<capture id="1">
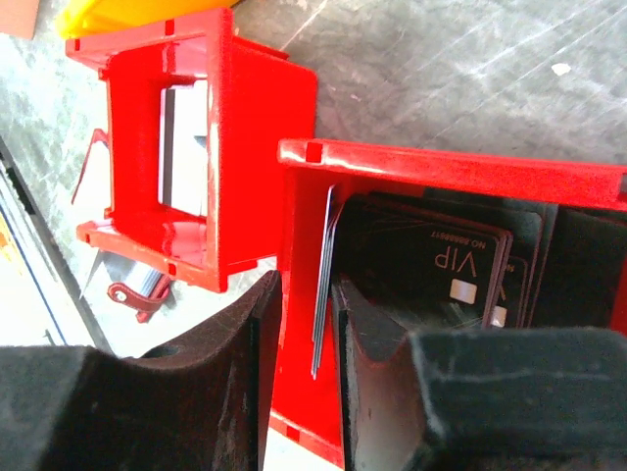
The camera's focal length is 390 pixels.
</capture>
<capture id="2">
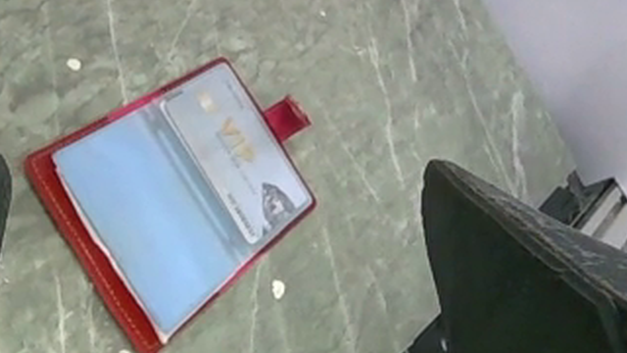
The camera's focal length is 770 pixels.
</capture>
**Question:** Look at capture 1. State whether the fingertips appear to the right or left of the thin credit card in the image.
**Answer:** left

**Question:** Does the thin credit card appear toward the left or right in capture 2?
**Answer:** left

